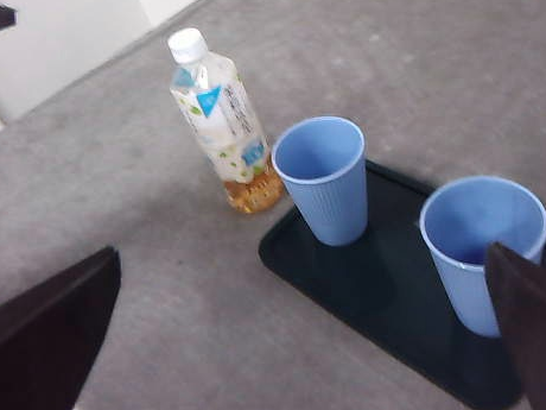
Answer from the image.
How far apart sideways are the gripper tips and the bottle at 207,87, and in what direction? 0.086m to the left, roughly.
How far must the arm move sideways so the gripper is aligned with the tray at 379,283? Maybe 0.068m to the right.
Up or down, and how much, to bring the fingers in line with the tray at 379,283 in the wrist camera picture? Around 0.225m down, I think.
Along the line the hand is pointing, how far ahead of the fingertips does the bottle at 207,87 lie? 0.361m.
